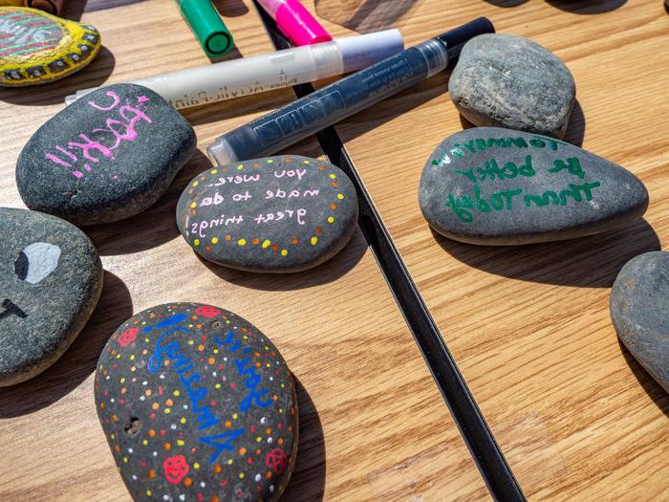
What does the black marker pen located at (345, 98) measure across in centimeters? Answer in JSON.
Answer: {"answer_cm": 1.4}
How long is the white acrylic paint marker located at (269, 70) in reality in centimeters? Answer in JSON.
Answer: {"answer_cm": 14.6}
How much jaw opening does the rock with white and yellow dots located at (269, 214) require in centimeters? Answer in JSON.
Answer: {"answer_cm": 4.0}
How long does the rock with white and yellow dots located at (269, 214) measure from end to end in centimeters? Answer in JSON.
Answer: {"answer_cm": 6.4}
